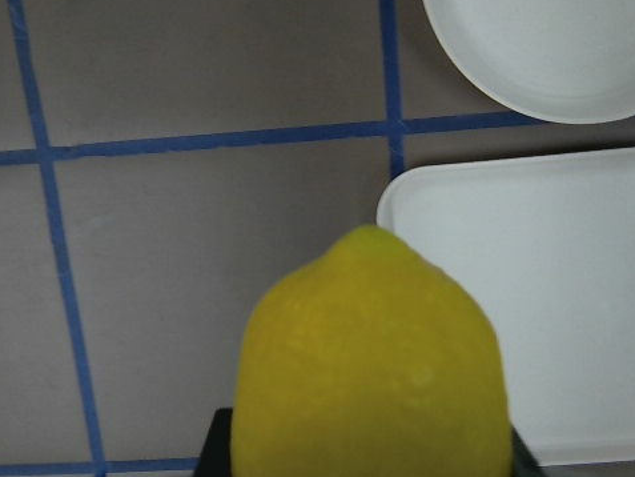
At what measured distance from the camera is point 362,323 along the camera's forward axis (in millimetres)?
132

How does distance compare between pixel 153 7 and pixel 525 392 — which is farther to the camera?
pixel 525 392

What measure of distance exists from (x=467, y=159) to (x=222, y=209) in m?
0.17

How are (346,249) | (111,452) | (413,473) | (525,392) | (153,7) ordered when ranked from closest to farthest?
(413,473) → (346,249) → (153,7) → (525,392) → (111,452)

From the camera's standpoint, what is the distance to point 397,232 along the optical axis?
0.42m

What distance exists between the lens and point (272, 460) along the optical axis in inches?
5.02

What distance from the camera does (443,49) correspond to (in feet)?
1.28

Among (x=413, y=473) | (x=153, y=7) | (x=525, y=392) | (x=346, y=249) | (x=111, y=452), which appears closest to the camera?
(x=413, y=473)

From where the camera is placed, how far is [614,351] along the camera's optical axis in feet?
1.42

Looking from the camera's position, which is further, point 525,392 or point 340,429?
point 525,392

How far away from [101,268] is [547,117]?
1.028 feet

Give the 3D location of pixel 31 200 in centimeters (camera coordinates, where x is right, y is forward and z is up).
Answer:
(-19.9, 42.8, 2.6)

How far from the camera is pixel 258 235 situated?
0.43 m

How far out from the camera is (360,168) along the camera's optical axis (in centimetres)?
41.1

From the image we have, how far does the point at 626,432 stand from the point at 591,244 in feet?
0.47

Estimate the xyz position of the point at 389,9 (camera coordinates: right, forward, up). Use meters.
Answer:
(0.045, 0.384, 0.143)

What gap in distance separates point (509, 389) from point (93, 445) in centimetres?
31.2

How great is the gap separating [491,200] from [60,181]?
0.29 metres

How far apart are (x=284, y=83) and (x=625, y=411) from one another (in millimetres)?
330

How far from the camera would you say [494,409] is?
0.13 meters

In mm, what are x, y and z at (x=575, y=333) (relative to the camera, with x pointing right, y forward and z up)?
(178, 432, -66)

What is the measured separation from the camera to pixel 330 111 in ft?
1.32

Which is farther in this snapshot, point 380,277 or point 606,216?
point 606,216
